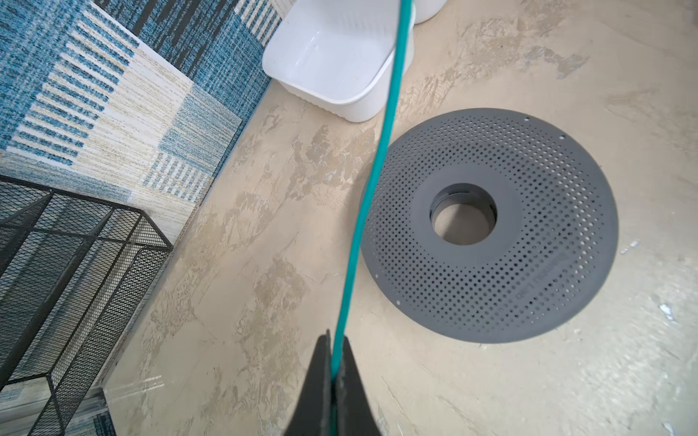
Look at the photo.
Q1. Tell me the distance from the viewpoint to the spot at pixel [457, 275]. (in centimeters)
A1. 21.2 centimeters from the camera.

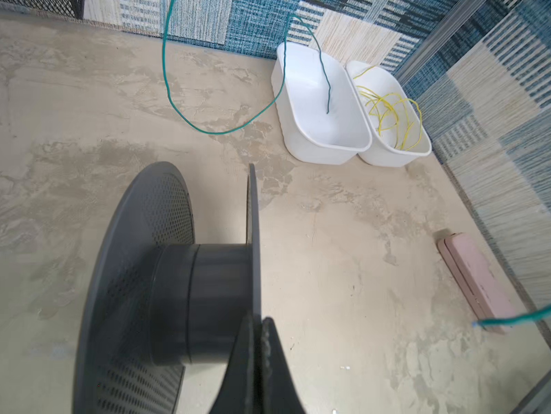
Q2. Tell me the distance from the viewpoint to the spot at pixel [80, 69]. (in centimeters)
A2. 32.9 centimeters from the camera.

